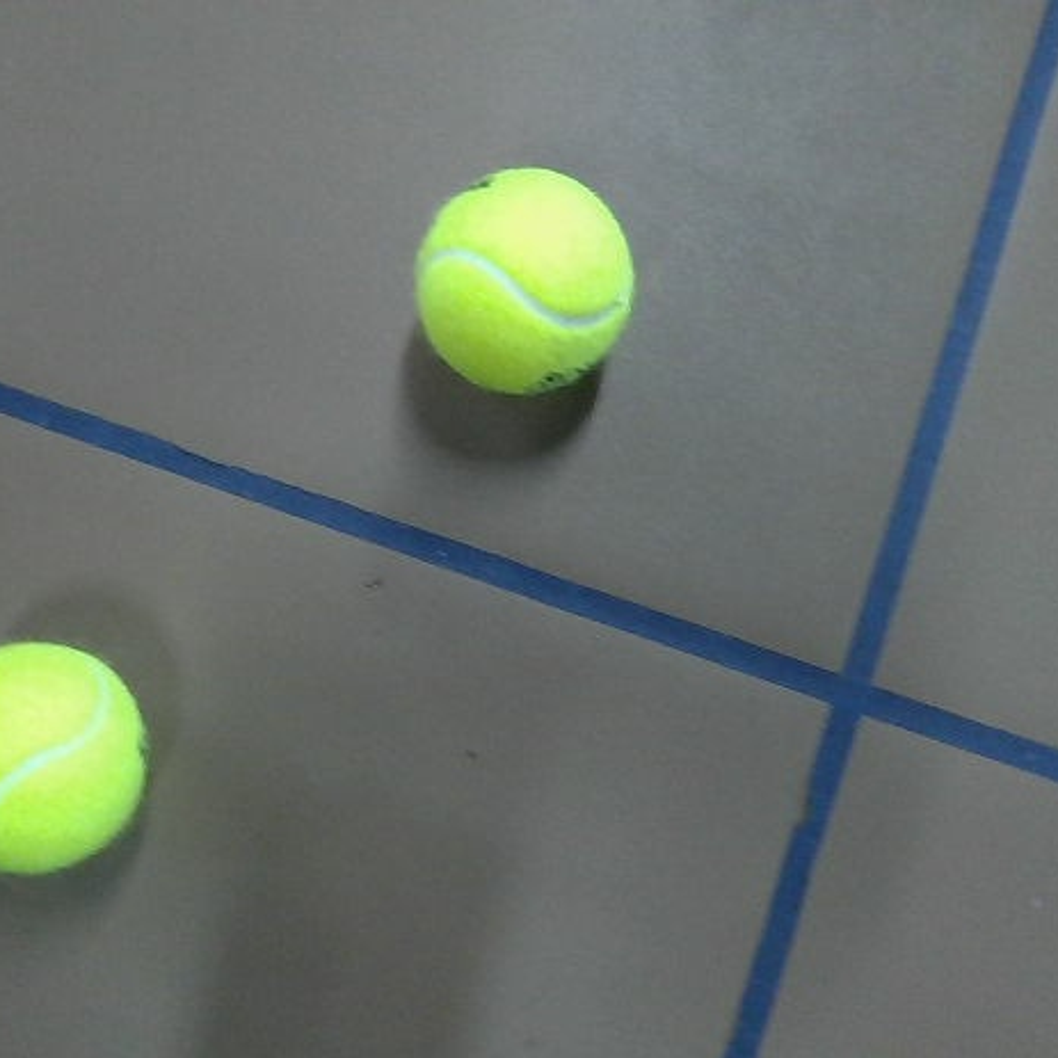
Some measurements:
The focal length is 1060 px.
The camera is 34.7 cm above the work surface.
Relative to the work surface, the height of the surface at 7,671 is 5.8 cm.
